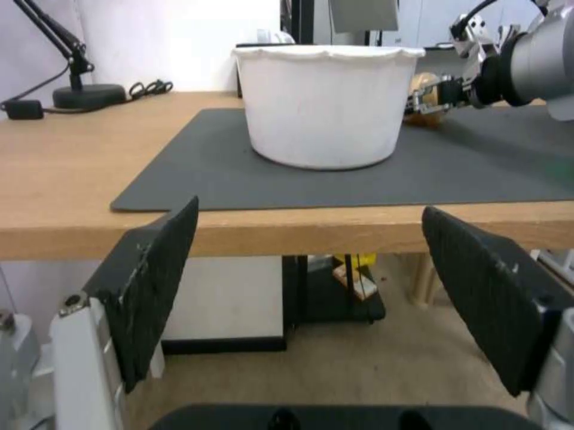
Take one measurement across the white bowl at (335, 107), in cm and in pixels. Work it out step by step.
Actual size ≈ 18.7 cm
Endpoints: (245, 106), (403, 108)
Size in pixels = √((403 - 245)² + (108 - 106)²) = 158 px
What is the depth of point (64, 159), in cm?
39.1
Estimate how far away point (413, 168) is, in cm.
35.8
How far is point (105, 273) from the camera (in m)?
0.083
